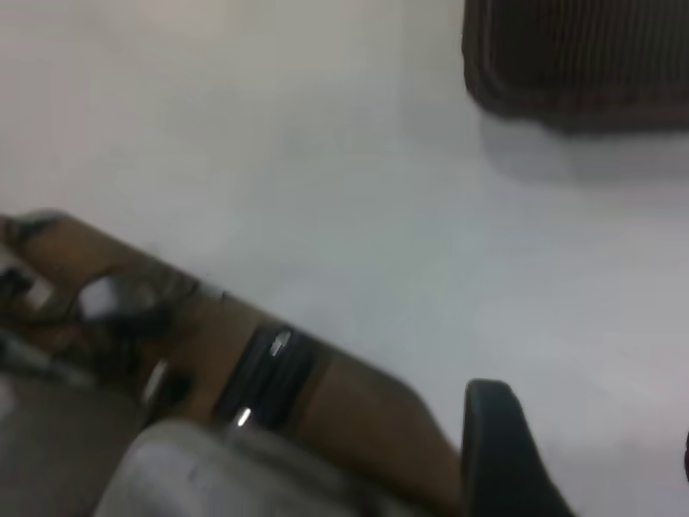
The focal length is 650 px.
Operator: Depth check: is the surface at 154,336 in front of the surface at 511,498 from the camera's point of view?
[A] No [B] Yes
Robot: [A] No
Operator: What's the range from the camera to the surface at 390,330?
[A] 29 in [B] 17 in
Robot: [B] 17 in
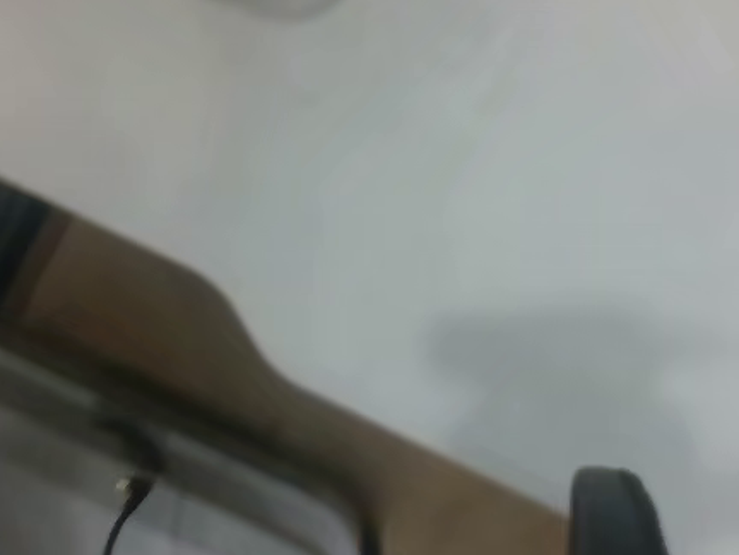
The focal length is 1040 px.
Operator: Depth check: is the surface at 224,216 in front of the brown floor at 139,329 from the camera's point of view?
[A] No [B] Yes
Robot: [B] Yes
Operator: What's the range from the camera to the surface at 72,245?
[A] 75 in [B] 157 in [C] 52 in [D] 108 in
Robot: [C] 52 in
